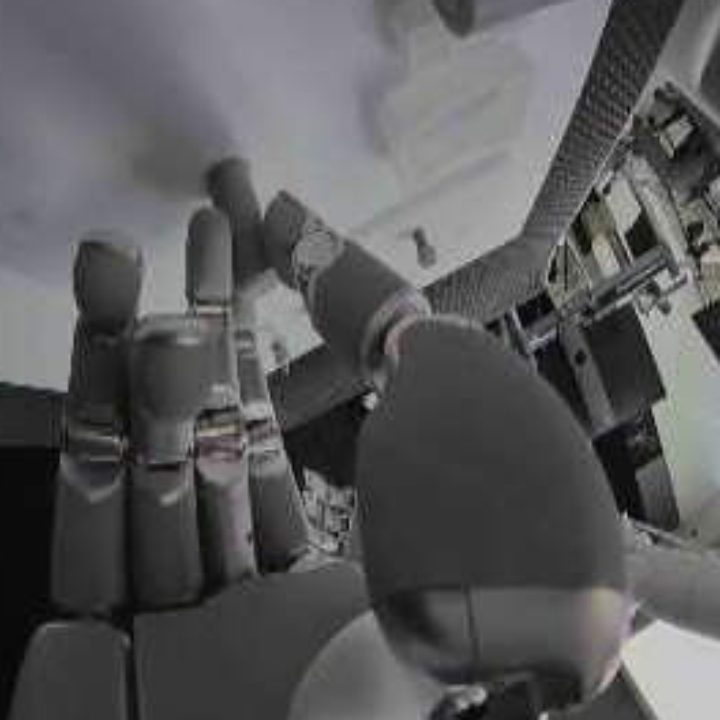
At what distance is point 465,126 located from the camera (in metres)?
0.150

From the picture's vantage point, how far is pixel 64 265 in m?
0.125

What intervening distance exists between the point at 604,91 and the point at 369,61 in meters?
0.188

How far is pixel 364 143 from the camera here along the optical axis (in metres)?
0.156

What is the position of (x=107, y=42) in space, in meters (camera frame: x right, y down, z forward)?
(-0.068, -0.071, 0.070)

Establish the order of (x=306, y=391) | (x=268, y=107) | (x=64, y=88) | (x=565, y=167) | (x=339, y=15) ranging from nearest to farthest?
(x=64, y=88) < (x=339, y=15) < (x=268, y=107) < (x=565, y=167) < (x=306, y=391)

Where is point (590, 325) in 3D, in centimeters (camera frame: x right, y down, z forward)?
(85.2, -9.7, 120.6)

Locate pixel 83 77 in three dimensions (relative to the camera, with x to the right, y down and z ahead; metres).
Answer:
(-0.078, -0.066, 0.073)

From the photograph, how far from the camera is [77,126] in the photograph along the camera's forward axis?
0.084 meters

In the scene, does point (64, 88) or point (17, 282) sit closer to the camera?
point (64, 88)

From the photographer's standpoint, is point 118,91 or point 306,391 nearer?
point 118,91

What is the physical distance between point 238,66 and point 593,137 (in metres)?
0.282

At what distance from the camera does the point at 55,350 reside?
6.60 inches

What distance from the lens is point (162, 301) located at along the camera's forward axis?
18.5cm

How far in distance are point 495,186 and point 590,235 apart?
48.03 inches

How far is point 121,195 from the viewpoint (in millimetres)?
116

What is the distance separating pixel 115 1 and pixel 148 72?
2.2cm

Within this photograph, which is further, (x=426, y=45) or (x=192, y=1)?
(x=426, y=45)

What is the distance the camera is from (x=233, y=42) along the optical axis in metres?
0.091

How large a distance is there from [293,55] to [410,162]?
0.245 feet

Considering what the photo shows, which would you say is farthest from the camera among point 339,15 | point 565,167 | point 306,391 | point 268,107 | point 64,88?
point 306,391

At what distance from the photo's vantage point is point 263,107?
0.384 feet

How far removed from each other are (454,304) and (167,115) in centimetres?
42.7
